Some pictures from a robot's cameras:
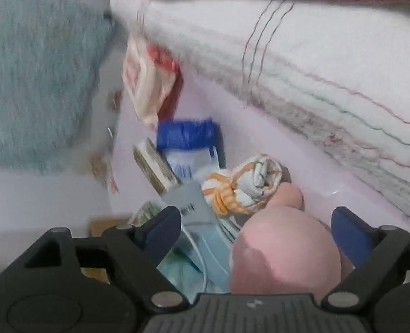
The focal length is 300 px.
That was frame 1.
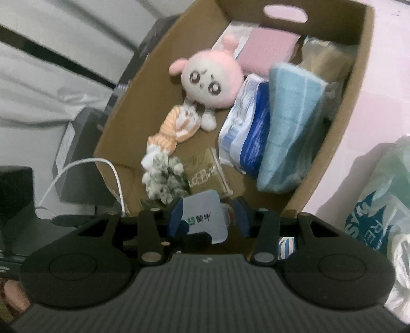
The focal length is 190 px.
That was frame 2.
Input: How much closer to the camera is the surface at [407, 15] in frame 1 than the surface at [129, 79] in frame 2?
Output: 18.7 inches
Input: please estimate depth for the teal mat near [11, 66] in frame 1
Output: 67.2 inches
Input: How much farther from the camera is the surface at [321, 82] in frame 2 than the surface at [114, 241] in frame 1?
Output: 3.3 inches
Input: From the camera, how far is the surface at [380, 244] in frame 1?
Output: 2.9 inches
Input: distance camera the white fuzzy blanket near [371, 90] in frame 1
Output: 5.0 inches
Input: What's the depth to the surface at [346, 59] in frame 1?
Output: 5.4 inches
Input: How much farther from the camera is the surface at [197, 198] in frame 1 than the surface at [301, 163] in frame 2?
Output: 5.6 inches
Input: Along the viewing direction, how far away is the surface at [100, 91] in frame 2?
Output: 40.3 inches
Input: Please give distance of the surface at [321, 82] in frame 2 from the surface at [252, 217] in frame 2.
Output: 6.8 inches
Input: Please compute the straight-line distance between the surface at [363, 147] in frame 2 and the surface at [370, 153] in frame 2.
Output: 0.5 inches
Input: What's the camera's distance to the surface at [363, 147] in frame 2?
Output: 7.0 inches
